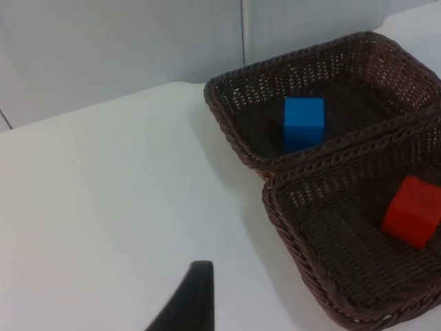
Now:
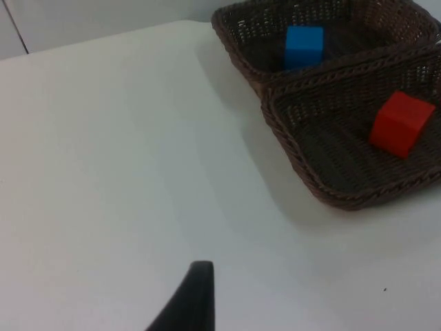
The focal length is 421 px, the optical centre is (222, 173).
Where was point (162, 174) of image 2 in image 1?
[159, 275]
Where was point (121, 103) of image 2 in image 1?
[112, 187]
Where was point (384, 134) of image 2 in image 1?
[398, 224]
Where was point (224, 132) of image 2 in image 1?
[224, 218]
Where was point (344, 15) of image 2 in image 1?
[344, 72]
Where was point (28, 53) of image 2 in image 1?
[10, 128]
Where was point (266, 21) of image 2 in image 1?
[261, 87]
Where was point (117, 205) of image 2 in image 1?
[111, 318]
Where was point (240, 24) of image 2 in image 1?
[234, 92]
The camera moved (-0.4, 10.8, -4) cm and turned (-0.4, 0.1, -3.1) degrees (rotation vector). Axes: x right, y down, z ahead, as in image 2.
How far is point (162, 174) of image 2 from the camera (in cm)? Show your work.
In image 1: (159, 275)
Lens distortion: small
With the camera's turn undone = (159, 275) rotated by (0.4, -0.1, 3.1) degrees = (153, 268)
Parallax in y = 268 - 174 = 94 px
Pixels from centre = 268 - 173 = 95 px
Depth = (focal length × move down - pixels from centre × move ahead) / parallax = (421 × 10.8 - 95 × (-4)) / 94 = (4546.8 - (-380)) / 94 = 4926.8 / 94 = 52.4 cm
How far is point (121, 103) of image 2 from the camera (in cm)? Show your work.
In image 1: (112, 187)
Lens distortion: small
With the camera's turn undone = (112, 187) rotated by (0.4, -0.1, 3.1) degrees = (111, 178)
Parallax in y = 178 - 103 = 75 px
Pixels from centre = 178 - 173 = 5 px
Depth = (focal length × move down - pixels from centre × move ahead) / parallax = (421 × 10.8 - 5 × (-4)) / 75 = (4546.8 - (-20)) / 75 = 4566.8 / 75 = 60.9 cm
